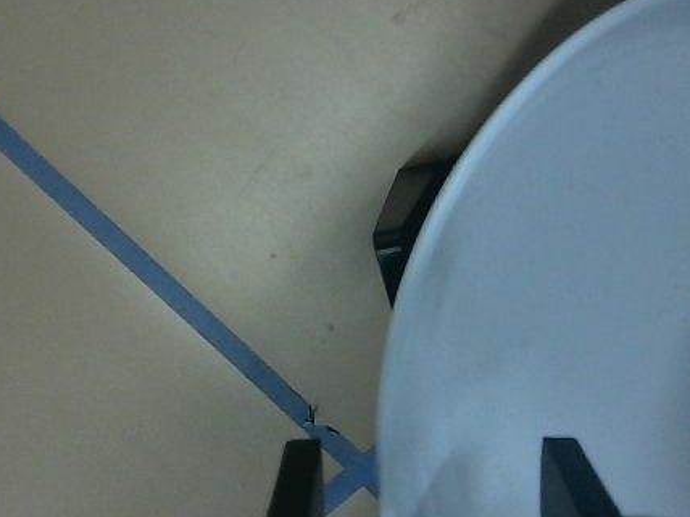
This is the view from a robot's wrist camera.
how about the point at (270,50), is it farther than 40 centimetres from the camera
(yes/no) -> No.
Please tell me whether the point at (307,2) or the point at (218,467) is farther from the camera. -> The point at (218,467).
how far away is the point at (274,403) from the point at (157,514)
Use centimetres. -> 7.4 centimetres.
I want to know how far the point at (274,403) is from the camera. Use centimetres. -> 28.8 centimetres.
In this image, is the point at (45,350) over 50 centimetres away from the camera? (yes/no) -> No.
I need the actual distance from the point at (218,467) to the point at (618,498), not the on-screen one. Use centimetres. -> 15.0 centimetres.
